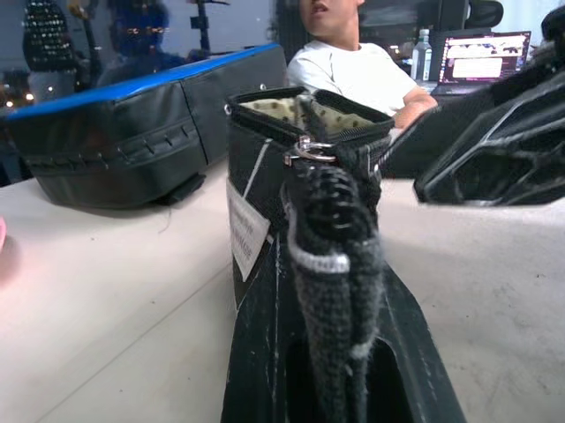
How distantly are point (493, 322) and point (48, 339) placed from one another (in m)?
0.266

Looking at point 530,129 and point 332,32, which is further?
point 332,32

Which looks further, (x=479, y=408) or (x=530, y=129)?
(x=479, y=408)

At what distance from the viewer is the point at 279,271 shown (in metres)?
0.072

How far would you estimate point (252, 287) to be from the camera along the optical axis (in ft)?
0.236

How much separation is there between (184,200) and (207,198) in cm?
2.7

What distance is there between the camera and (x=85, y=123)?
1.091 feet

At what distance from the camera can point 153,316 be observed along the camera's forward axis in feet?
0.753

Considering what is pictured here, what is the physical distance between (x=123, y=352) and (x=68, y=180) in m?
0.269

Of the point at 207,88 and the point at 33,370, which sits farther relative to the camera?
the point at 207,88

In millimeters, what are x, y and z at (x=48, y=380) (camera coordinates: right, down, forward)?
(-128, 93, 189)

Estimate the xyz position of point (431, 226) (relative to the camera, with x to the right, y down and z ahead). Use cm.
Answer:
(12.3, 1.3, 29.1)

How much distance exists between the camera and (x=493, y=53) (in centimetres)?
113.0

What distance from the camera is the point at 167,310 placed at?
234mm

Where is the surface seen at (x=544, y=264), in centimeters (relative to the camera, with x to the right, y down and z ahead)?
(17.4, 3.6, 23.3)

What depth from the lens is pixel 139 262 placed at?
11.68 inches

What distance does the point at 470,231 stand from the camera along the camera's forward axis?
11.01 inches

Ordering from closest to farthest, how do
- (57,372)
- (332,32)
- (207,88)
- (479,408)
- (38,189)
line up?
(479,408)
(57,372)
(207,88)
(38,189)
(332,32)

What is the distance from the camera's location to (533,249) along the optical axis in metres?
0.250

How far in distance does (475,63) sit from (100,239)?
1.272 m

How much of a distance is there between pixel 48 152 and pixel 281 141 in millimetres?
377

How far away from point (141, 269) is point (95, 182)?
142 millimetres

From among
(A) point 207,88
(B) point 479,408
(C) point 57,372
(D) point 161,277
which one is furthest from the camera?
(A) point 207,88
